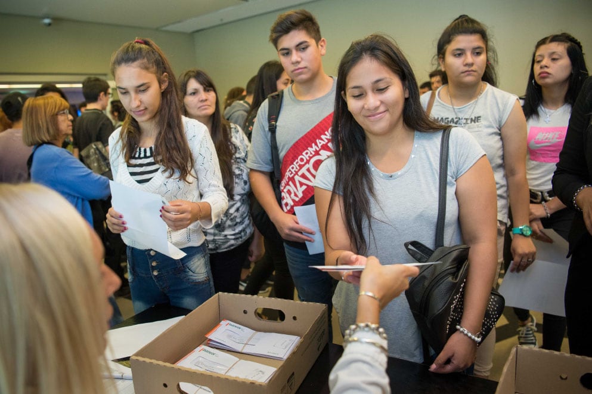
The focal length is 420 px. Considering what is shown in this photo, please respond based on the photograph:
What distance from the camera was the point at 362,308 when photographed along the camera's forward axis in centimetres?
77

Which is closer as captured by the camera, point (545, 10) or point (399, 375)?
point (399, 375)

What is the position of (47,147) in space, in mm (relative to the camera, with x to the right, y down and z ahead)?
(-1398, -277, 2352)

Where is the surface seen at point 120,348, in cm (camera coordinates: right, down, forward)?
(-51, 44, 121)

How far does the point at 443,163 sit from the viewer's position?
1165 mm

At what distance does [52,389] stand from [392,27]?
6.73 meters

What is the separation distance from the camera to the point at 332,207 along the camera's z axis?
1271 millimetres

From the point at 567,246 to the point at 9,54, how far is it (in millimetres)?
7336

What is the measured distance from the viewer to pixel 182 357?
1.14 m

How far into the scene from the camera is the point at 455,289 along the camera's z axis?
984 mm

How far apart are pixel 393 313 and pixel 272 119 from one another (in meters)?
1.01

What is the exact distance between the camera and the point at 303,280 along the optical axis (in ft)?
5.95

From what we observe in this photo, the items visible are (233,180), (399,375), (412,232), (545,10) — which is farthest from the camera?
(545,10)

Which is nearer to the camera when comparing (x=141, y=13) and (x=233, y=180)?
(x=233, y=180)

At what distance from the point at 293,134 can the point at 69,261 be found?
4.20 ft

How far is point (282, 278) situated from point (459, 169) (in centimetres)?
158

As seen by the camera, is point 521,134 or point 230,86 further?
point 230,86

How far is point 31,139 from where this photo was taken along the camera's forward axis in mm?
2375

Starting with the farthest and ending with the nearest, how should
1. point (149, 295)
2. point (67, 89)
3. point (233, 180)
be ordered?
point (67, 89), point (233, 180), point (149, 295)

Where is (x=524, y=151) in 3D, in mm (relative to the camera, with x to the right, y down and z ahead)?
(938, -187, 1713)

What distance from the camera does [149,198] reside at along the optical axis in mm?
1311

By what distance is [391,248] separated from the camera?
1210mm

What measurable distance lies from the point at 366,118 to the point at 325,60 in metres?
6.49
